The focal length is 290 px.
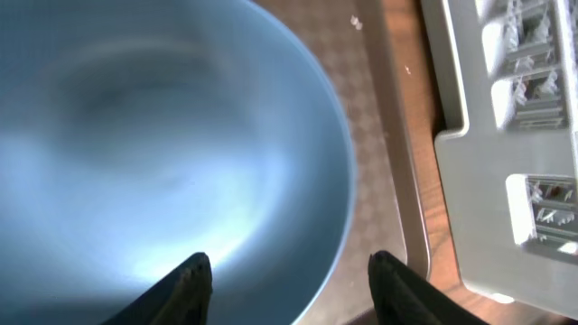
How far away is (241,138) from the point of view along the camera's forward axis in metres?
0.20

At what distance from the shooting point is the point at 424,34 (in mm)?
255

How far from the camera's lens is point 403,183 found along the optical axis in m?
0.25

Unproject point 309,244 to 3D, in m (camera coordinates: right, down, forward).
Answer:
(0.011, 0.050, 0.181)

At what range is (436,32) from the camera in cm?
24.0

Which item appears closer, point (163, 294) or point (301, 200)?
point (163, 294)

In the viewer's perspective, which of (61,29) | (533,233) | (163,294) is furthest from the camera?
(533,233)

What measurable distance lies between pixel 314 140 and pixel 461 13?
14.6cm

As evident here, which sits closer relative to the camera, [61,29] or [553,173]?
[61,29]

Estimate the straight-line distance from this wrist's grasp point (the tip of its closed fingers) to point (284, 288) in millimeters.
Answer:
87

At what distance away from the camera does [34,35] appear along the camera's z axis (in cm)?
15.3

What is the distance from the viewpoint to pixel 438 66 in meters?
0.25

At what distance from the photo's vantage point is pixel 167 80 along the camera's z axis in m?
0.18

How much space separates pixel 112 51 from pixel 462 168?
0.27 metres

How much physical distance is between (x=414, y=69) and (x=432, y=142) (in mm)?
66

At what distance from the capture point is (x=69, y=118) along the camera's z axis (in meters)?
0.16

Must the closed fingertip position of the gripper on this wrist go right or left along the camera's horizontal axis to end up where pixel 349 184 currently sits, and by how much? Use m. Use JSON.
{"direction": "right", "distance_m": 0.035}

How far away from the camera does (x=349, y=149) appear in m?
0.17

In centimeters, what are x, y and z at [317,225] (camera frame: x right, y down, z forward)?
(1.7, 3.9, 18.3)

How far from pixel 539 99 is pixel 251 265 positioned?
21.8 cm

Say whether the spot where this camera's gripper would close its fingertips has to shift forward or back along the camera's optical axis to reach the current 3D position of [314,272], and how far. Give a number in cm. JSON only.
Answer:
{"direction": "forward", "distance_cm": 7.4}

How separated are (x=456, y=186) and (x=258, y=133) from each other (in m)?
0.18

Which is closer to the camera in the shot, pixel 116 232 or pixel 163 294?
pixel 163 294

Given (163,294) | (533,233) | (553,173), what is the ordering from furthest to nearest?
(533,233) → (553,173) → (163,294)

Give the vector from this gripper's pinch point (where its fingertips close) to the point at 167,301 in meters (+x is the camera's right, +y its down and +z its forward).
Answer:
(-0.026, -0.003, -0.032)

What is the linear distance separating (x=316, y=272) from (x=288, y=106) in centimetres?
10.3

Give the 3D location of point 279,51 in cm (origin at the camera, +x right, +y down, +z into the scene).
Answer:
(-0.7, -6.5, 17.1)
